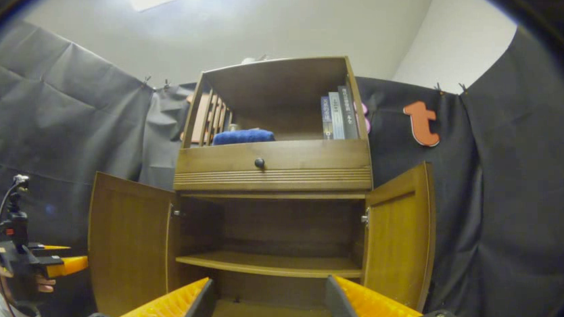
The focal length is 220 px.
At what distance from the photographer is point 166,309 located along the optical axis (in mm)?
78

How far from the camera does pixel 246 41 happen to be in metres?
2.016

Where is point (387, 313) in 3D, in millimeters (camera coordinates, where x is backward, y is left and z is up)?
(-76, -59, -89)

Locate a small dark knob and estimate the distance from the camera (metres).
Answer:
(260, 163), 0.552 metres

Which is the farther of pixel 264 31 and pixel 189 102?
pixel 264 31

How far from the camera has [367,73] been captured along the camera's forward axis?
244.5 centimetres

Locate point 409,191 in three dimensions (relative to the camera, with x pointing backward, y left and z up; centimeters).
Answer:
(-27.1, -18.5, -4.7)

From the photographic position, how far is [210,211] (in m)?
0.793

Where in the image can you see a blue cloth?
(242, 136)

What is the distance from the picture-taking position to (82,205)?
0.541m

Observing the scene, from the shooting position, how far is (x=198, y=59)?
2.120 m

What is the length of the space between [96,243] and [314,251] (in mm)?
769

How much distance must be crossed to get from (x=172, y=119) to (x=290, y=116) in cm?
63.9

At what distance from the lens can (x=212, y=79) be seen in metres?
0.903

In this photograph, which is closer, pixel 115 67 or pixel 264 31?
pixel 115 67

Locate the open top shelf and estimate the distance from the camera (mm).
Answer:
[274, 88], 959 mm

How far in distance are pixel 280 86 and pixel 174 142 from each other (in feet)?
2.030

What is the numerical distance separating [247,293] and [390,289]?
0.716 m

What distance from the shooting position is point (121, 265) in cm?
32.1

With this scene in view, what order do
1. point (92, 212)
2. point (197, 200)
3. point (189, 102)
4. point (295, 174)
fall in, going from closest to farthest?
point (92, 212)
point (295, 174)
point (197, 200)
point (189, 102)
